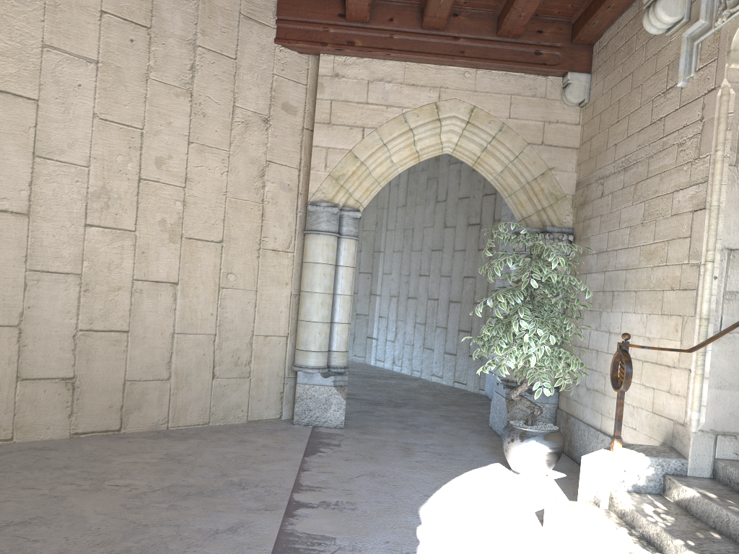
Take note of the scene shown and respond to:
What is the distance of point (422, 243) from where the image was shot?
903 centimetres

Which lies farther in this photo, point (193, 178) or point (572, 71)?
point (572, 71)

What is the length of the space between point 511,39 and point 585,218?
4.95 feet

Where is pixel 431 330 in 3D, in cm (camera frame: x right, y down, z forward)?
(84, 33, 872)

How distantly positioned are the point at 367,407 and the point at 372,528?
317cm

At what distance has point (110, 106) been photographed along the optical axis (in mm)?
4095

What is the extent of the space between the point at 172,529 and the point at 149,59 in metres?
3.07

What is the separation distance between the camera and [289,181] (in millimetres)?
5094

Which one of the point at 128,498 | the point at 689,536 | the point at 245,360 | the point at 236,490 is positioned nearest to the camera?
the point at 689,536

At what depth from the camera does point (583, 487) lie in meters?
3.37

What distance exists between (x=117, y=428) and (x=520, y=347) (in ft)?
8.83

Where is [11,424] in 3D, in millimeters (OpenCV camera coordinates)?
(-2144, 705, 3825)

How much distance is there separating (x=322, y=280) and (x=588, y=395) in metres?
2.15

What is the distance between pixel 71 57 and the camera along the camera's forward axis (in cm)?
392

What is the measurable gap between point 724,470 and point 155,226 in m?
3.66

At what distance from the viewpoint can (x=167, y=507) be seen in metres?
2.97

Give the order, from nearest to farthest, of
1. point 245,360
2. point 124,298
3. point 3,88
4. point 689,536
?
point 689,536
point 3,88
point 124,298
point 245,360

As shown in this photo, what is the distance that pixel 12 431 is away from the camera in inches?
151

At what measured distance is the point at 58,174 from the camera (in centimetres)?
391

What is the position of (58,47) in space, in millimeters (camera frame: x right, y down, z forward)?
(-1877, -1564, 3862)

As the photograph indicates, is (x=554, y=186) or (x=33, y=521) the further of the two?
(x=554, y=186)

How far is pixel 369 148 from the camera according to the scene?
5.07 meters
